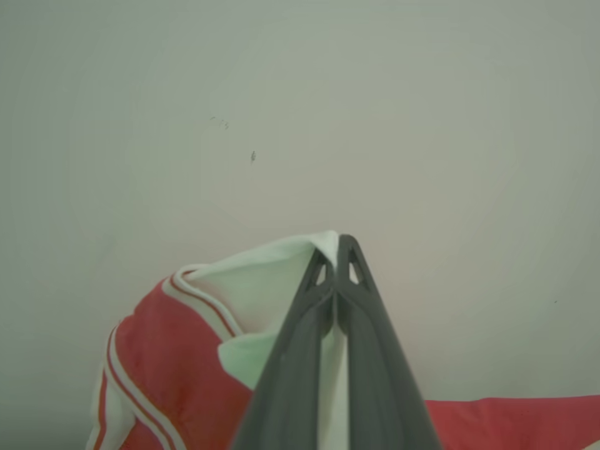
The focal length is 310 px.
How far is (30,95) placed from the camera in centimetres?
22.4

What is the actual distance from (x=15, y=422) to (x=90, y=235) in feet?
0.686

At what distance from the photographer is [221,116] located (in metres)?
0.261

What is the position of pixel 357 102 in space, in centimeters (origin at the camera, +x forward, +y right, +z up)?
(28.9, 5.6, 11.7)

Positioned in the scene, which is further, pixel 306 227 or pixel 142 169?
pixel 306 227

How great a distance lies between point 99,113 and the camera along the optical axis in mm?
239

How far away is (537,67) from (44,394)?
1.988 feet

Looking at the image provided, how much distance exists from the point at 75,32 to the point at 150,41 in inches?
1.88

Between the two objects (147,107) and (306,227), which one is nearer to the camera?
(147,107)

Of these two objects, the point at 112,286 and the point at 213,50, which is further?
the point at 112,286

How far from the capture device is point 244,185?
283 millimetres

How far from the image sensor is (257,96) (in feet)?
0.867

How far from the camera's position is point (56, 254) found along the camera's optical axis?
25.8 centimetres

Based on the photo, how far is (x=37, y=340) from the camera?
10.73 inches

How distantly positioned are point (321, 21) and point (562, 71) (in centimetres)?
28.7

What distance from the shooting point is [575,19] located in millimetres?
295

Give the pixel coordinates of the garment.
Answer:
[167, 350]

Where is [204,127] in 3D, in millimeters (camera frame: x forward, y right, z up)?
(260, -78, 80)
